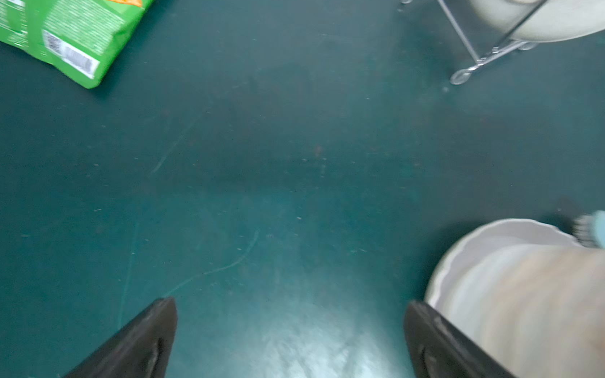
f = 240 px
Distance of pixel column 382, row 117 from the lens (centimetres)? Reply in plain English. -> Looks like 26.4 centimeters.
i need the depth for pixel column 361, row 372
Answer in centimetres. Reply in plain English. -> Depth: 22.7 centimeters.
Is pixel column 265, row 145 farther from the camera than pixel column 492, row 78, or is it the other way around? Reply in plain English. -> pixel column 492, row 78
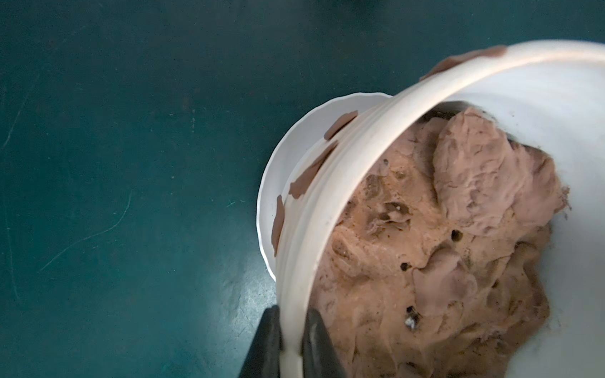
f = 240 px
Distance of pixel column 100, row 168 from the lens (centimetres)? Reply in plain English. -> Looks like 21.4 centimeters.
i need the depth for pixel column 93, row 91
Answer in centimetres. Reply in plain English. -> Depth: 20.7 centimeters.
Is pixel column 510, row 110 farther from the camera than pixel column 576, row 67, or is it the other way around? Reply in plain English. -> pixel column 510, row 110
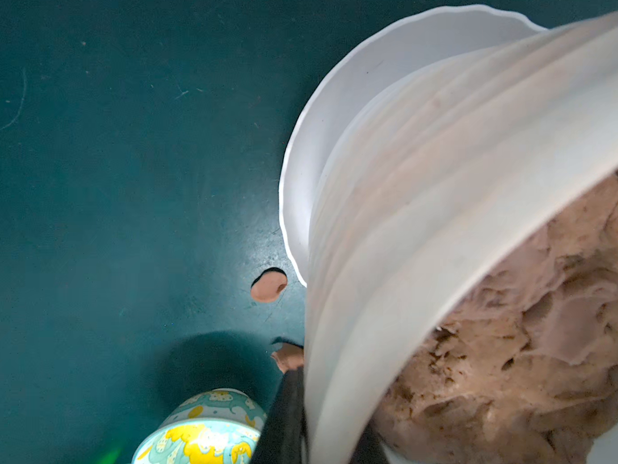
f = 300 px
Distance of pixel column 232, row 440 from the lens (centimetres)? Reply in plain English. -> Looks like 31.9 centimeters.
i need the depth for pixel column 531, row 314
Answer in centimetres. Reply in plain English. -> Depth: 12.3 centimeters.
Is pixel column 58, row 330 farther from the camera than pixel column 298, row 53, or is it the other way around? Reply in plain English. -> pixel column 58, row 330
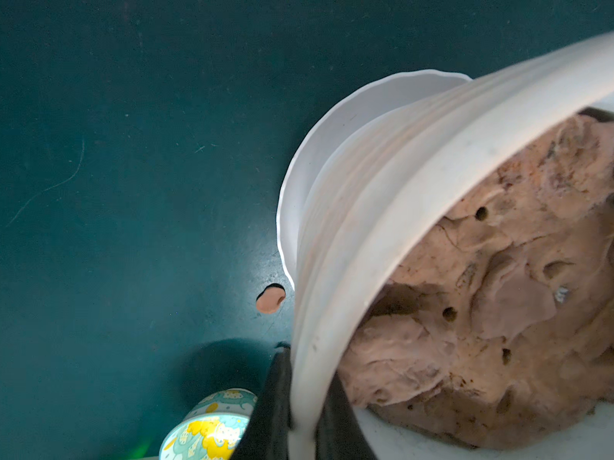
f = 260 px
Distance of pixel column 555, row 229 from the lens (centimetres)? Reply in plain English. -> Looks like 11.7 centimeters.
i need the depth for pixel column 156, row 350
Answer in centimetres. Reply in plain English. -> Depth: 27.5 centimeters.
Is pixel column 85, row 145 farther from the camera than pixel column 217, row 439, or is it the other way around? Reply in plain English. -> pixel column 217, row 439
